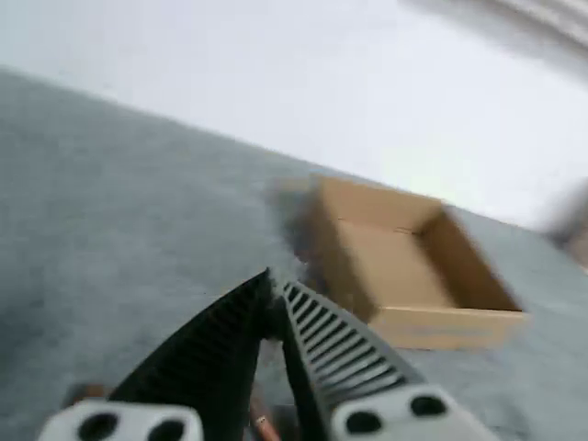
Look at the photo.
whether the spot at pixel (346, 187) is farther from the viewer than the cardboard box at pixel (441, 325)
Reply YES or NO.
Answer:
YES.
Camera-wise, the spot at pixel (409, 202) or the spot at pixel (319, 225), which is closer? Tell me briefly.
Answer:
The spot at pixel (319, 225), by the look of it.
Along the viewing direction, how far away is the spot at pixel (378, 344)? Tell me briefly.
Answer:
Maybe 96 mm.
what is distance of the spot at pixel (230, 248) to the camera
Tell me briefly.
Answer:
Around 332 mm.
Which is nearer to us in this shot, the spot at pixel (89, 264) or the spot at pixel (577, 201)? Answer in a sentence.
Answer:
The spot at pixel (89, 264) is in front.
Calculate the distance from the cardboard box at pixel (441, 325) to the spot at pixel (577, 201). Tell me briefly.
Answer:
About 387 mm apart.
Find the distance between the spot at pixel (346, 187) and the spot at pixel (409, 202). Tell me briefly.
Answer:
About 77 mm.
